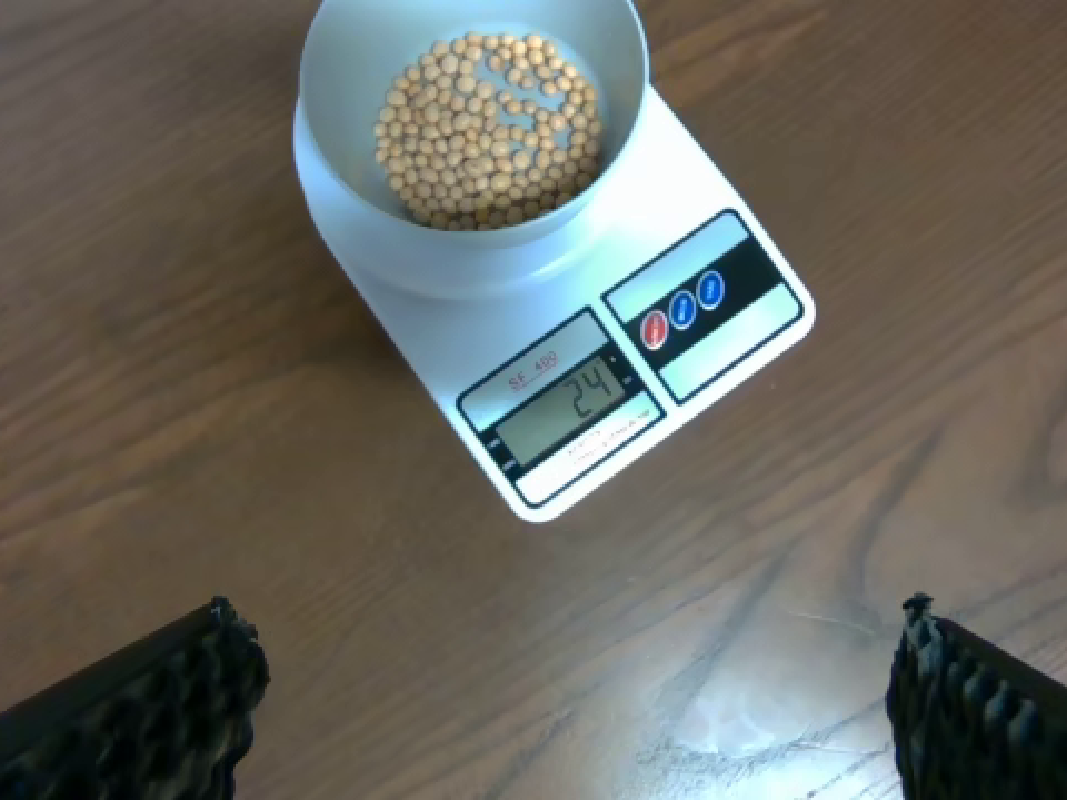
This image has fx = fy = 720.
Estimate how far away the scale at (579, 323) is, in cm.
30.4
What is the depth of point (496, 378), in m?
0.292
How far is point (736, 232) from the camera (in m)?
0.301
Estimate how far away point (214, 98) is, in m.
0.336
